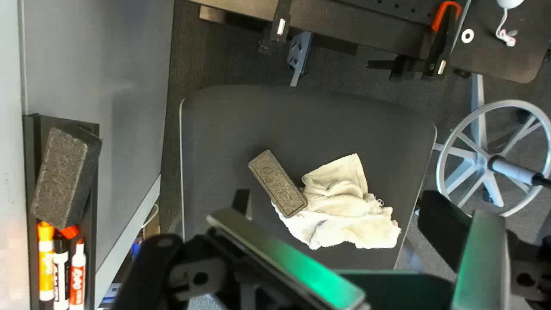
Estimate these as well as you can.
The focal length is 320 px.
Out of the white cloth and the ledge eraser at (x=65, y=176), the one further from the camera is the white cloth.
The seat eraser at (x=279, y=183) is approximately 2 in in width.
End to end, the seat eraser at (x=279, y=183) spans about 5 in.
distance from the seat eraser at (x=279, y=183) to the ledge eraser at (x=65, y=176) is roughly 13 in
